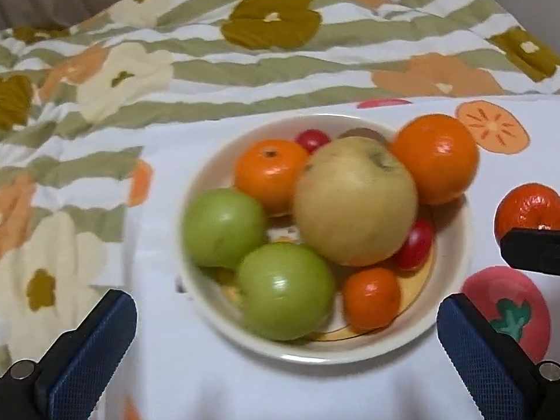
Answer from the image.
Q1. Reading the photo left to right like a line of English text, do you come to the small mandarin seen at (371, 305) after or before the photo's centre?
A1. after

Q2. Rotating the picture 90 degrees counterclockwise, which would sit farther right, the yellow apple or the small mandarin seen at (371, 305)?
A2. the small mandarin

